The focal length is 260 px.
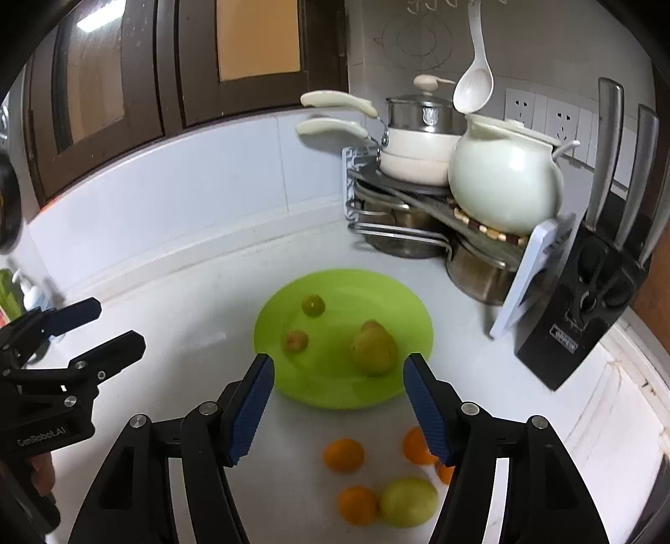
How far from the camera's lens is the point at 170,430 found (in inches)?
2.24

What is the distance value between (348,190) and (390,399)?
410 millimetres

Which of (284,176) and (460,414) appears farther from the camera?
(284,176)

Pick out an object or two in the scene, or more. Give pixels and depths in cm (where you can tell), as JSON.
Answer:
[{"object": "small green fruit", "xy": [313, 305], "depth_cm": 33.1}, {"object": "black knife block", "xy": [586, 293]}, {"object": "reddish small fruit", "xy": [295, 341], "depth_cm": 28.5}, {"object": "soap bottle", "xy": [29, 293]}, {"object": "yellow pear", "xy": [374, 350], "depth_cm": 24.8}, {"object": "green apple", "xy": [408, 501], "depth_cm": 13.8}]

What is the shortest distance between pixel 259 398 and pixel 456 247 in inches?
14.05

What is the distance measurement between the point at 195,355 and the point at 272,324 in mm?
117

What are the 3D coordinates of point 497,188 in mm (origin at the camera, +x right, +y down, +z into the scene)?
(165, -103, 218)

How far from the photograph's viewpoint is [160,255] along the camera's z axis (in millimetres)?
415

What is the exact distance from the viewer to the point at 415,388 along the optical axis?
94mm

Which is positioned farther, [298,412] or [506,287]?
[506,287]

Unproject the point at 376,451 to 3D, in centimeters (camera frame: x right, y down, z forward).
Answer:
(3.5, 15.6, 20.8)

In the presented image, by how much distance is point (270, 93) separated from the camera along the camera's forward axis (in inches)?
15.52

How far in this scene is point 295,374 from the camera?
0.875ft

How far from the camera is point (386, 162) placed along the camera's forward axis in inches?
15.05

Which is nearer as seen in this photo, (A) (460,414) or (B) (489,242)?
(A) (460,414)

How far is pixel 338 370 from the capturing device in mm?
278

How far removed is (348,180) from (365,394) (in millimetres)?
404

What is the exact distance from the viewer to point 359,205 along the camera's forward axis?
0.444 m
